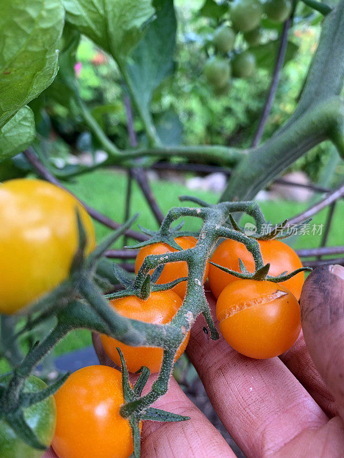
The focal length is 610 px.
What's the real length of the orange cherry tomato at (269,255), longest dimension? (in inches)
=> 1.0 in
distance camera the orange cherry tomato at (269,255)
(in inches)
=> 6.8 in
